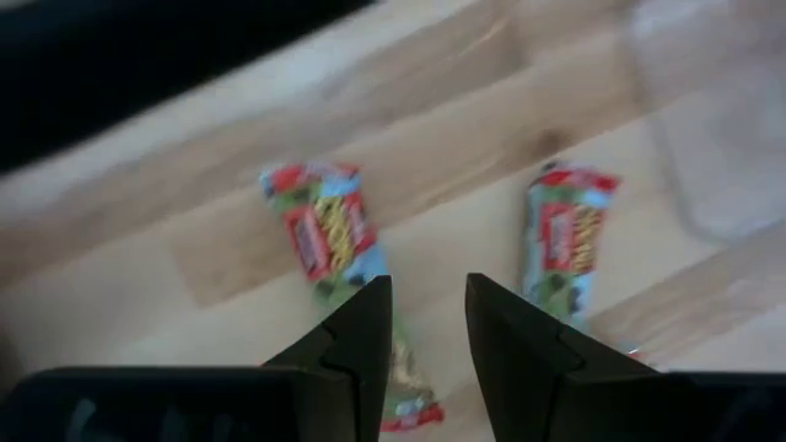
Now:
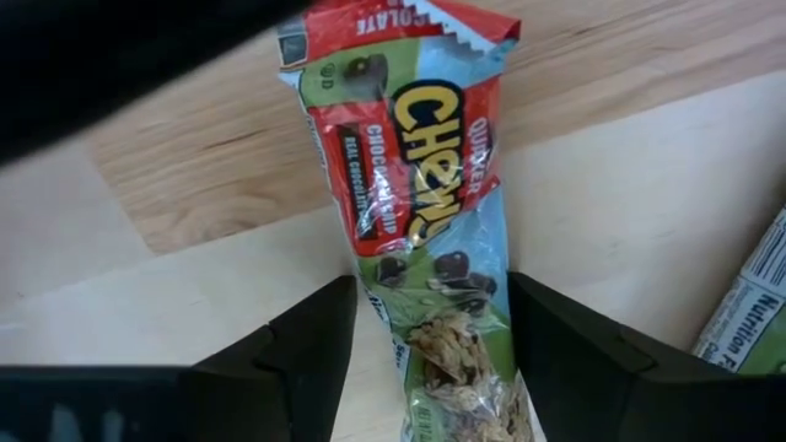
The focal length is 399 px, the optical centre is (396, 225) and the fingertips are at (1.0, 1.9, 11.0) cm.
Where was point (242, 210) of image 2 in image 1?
[252, 274]
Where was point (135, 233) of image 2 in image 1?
[191, 294]
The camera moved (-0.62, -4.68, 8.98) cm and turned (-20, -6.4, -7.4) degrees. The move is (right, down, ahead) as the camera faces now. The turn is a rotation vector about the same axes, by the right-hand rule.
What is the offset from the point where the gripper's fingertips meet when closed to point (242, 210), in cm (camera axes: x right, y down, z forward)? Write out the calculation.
Same point in image 1: (252, 274)
Lens distortion: small
With the camera's turn undone = (252, 274) rotated by (20, 6.4, 7.4) degrees = (302, 118)
Disparity in y = 118 - 210 = -92 px
Pixels from centre = 118 - 225 = -107 px
Depth = (focal length · move down - pixels from centre · move ahead) / disparity = (399 · (-4.68) - (-107) · 8.98) / (-92) = (-1867.32 - (-960.86)) / (-92) = -906.46 / (-92) = 9.9 cm
Right of the camera = (x - centre x) · depth / focal length = (242 - 396) · 9.9 / 399 = -3.8 cm
Down from the camera = (y - centre y) · depth / focal length = (210 - 225) · 9.9 / 399 = -0.4 cm
Offset = (right, down, depth) - fingertips = (-3.8, -0.4, 9.9) - (1.0, 1.9, 11.0) = (-4.8, -2.3, -1.1) cm
Between the fingers? no
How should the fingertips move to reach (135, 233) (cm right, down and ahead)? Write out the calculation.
Same point in image 1: (191, 294)
Lens distortion: small
With the camera's turn undone = (191, 294) rotated by (20, 6.4, 7.4) degrees = (245, 130)
Disparity in x = 245 - 135 = 110 px
Pixels from centre = 245 - 396 = -151 px
Depth = (focal length · move right - pixels from centre · move ahead) / disparity = (399 · (-0.62) - (-151) · 8.98) / 110 = (-247.38 - (-1355.98)) / 110 = 1108.6 / 110 = 10.1 cm
Right of the camera = (x - centre x) · depth / focal length = (135 - 396) · 10.1 / 399 = -6.6 cm
Down from the camera = (y - centre y) · depth / focal length = (233 - 225) · 10.1 / 399 = 0.2 cm
Offset = (right, down, depth) - fingertips = (-6.6, 0.2, 10.1) - (1.0, 1.9, 11.0) = (-7.6, -1.7, -0.9) cm
Between the fingers? no
